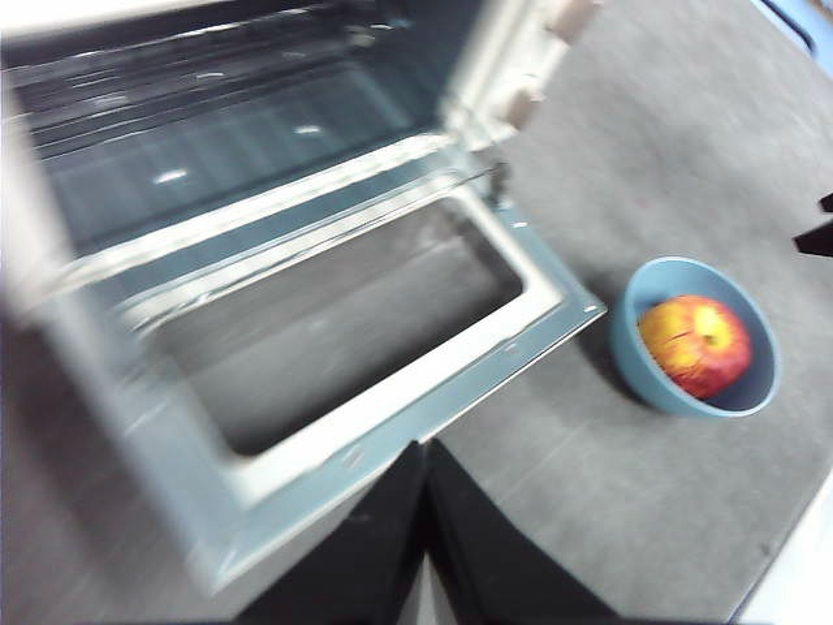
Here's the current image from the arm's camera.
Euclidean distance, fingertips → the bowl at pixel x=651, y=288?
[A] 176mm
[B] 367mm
[B] 367mm
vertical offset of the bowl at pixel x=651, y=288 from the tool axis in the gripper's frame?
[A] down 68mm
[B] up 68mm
[A] down 68mm
